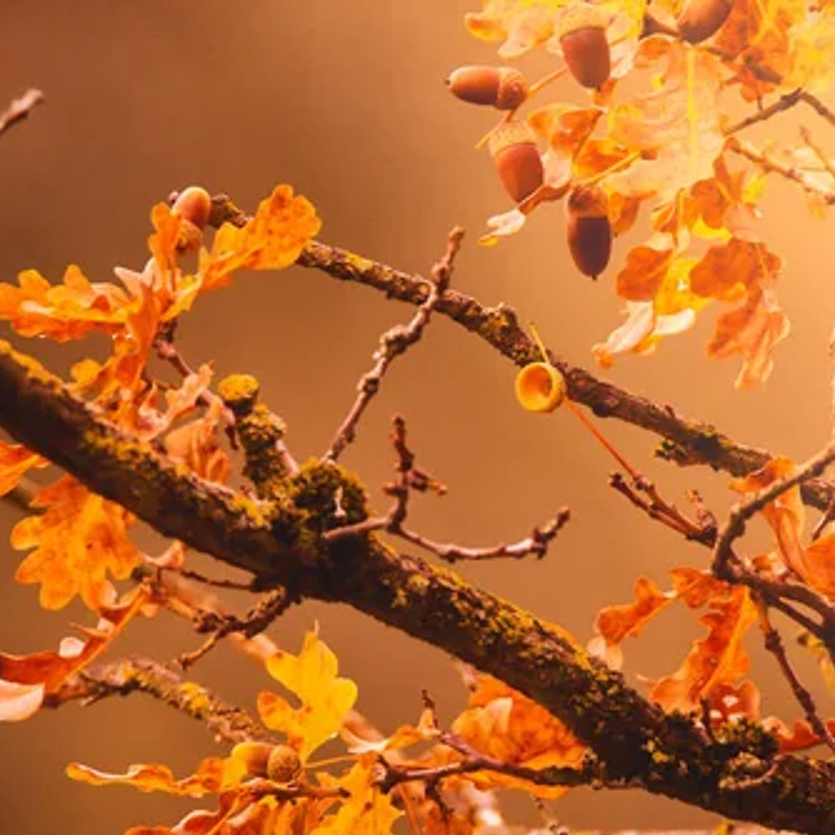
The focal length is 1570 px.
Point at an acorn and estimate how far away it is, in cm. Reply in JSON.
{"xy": [588, 231], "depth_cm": 50.7}
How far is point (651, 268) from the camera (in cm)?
50.6
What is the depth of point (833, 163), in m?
0.621
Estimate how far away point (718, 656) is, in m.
0.490
